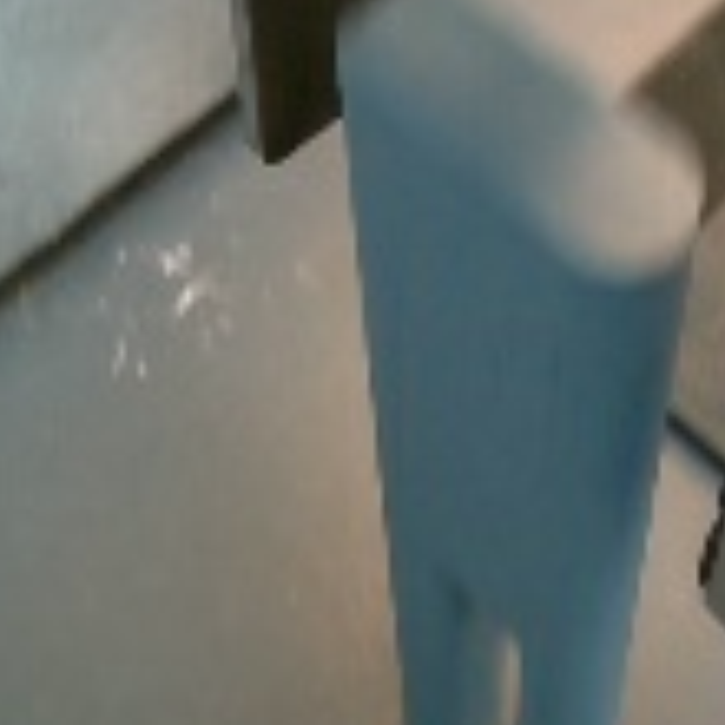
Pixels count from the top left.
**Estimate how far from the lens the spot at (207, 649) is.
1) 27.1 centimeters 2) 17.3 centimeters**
1) 27.1 centimeters

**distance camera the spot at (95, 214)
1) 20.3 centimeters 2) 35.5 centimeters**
2) 35.5 centimeters

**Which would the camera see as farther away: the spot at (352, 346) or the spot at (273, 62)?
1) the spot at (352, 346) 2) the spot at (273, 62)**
1) the spot at (352, 346)

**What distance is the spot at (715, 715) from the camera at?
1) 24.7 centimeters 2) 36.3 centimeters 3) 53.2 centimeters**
1) 24.7 centimeters

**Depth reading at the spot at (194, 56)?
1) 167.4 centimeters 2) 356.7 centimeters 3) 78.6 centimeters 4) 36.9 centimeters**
4) 36.9 centimeters

